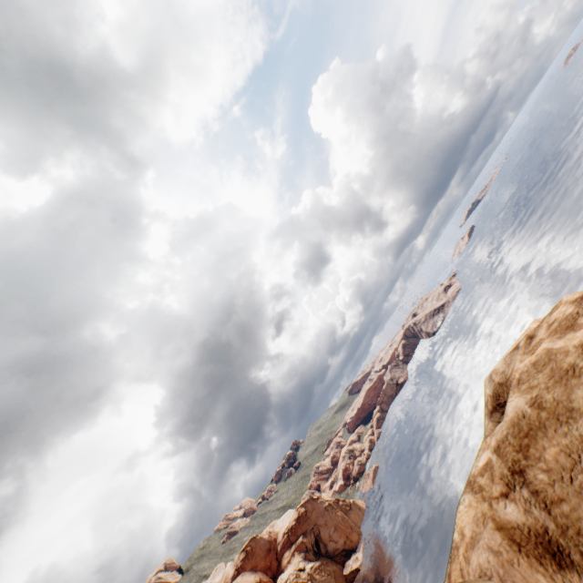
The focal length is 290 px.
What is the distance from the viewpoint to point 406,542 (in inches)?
2496

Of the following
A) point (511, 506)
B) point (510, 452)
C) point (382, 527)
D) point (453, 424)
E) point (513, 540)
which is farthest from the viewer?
point (382, 527)

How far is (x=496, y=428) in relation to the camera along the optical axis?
383 cm

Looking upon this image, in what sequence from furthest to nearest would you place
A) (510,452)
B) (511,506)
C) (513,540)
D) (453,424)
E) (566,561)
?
(453,424) → (510,452) → (511,506) → (513,540) → (566,561)

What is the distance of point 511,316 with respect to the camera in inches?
2982

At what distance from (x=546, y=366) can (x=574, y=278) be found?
3052 inches

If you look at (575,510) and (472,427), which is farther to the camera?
(472,427)

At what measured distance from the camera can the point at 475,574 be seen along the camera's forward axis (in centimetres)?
302

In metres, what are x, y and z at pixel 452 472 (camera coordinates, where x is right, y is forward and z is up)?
(34.04, 61.72, -38.28)

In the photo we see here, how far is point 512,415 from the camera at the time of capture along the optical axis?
356cm

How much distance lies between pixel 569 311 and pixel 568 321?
156mm

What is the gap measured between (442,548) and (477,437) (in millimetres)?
21054

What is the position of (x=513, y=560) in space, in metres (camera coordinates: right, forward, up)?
(2.14, 2.82, -2.60)

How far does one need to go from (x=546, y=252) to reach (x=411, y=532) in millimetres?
76476

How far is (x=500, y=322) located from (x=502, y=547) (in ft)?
311

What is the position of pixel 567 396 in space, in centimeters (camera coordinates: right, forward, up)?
(280, 295, -106)

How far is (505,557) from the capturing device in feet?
9.48

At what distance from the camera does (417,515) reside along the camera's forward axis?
6531cm

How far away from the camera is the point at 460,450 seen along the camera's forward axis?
63438mm

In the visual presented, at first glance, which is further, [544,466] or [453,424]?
[453,424]

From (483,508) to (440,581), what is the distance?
6638 cm

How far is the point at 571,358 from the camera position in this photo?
3072mm

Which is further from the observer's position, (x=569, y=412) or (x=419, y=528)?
(x=419, y=528)
